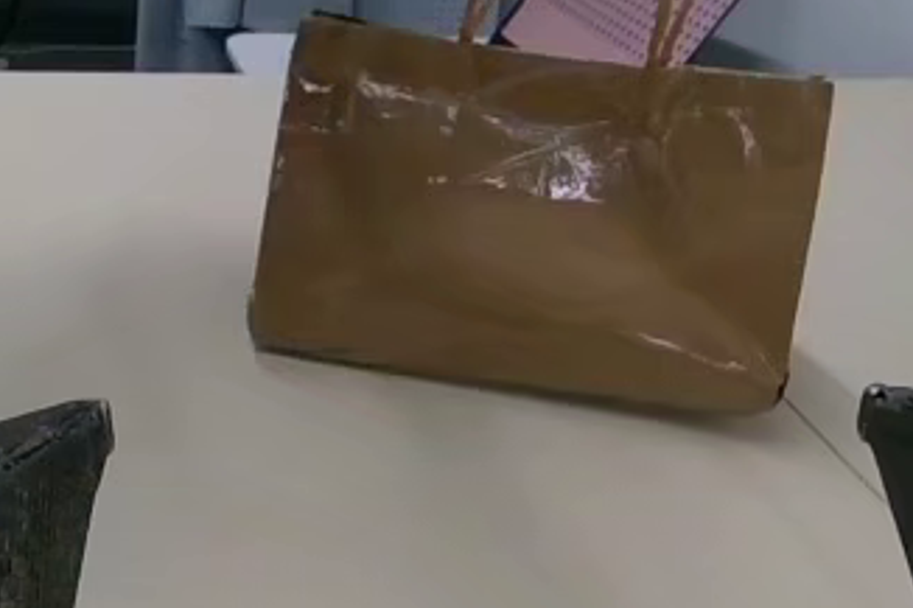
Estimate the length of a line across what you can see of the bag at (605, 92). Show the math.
True size ≈ 19.6 cm
Opposite edges: (298, 43), (827, 128)
Apparent size = √((827 − 298)² + (128 − 43)²) = 536 px
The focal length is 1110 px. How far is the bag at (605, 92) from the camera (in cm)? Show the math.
Depth = focal length × true size / apparent size = 1110 × 19.6 / 536 = 40.6 cm
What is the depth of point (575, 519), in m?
0.37
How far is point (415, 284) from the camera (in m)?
0.42
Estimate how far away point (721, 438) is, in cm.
41.7
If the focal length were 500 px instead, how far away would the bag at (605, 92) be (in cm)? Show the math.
Depth = focal length × true size / apparent size = 500 × 19.6 / 536 = 18.3 cm
